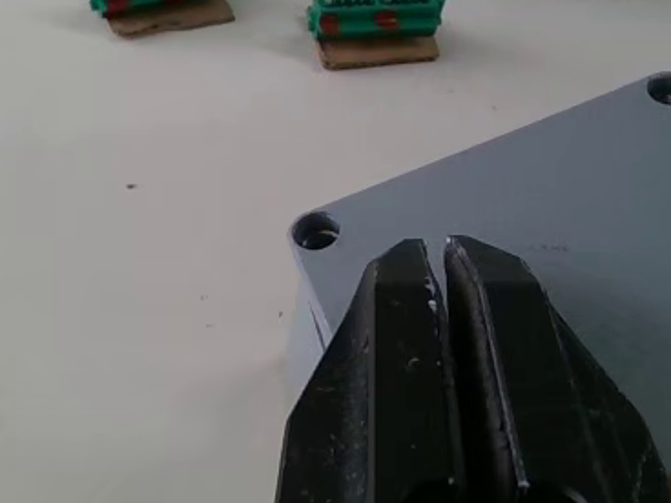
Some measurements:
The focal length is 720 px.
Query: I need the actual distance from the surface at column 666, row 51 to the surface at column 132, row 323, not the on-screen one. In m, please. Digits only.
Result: 0.230
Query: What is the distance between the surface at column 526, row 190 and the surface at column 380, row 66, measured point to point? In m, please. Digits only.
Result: 0.138
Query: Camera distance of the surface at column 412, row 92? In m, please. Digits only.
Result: 0.246
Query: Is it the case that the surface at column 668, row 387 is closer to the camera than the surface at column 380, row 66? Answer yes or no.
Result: Yes.
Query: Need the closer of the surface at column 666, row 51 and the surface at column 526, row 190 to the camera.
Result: surface at column 526, row 190
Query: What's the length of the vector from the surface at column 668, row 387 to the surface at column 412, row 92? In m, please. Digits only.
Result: 0.165
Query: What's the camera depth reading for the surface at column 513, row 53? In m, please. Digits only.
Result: 0.264
